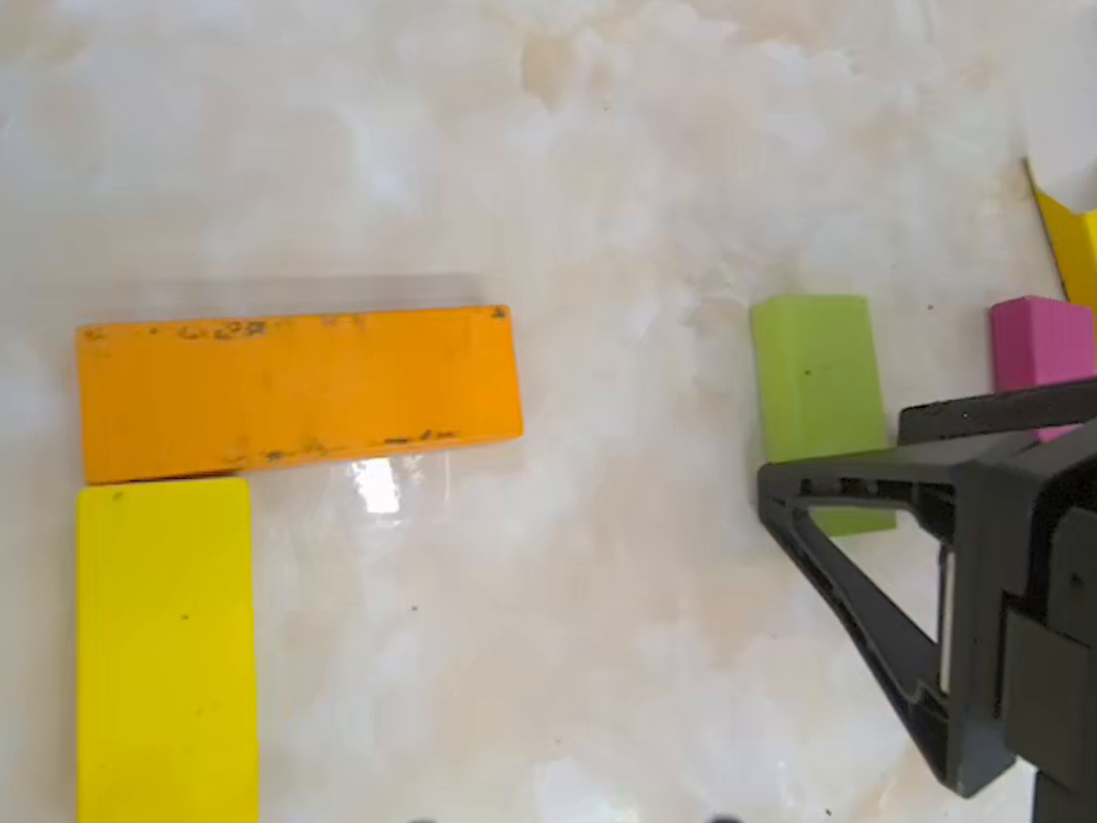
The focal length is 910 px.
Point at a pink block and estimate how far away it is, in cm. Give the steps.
Pixel: (1040, 332)
Opposite edges: (991, 345), (1095, 337)
Apparent size = √((1095 − 991)² + (345 − 337)²) = 104 px
Physical size ≈ 3.2 cm
Depth = focal length × physical size ÷ apparent size = 910 × 3.2 ÷ 104 = 28.0 cm
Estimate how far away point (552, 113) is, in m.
0.24
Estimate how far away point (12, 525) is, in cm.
17.2
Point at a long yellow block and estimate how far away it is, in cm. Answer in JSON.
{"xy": [161, 536], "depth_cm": 16.9}
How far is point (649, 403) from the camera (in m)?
0.23
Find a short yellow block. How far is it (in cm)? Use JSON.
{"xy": [1094, 253], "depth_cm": 29.6}
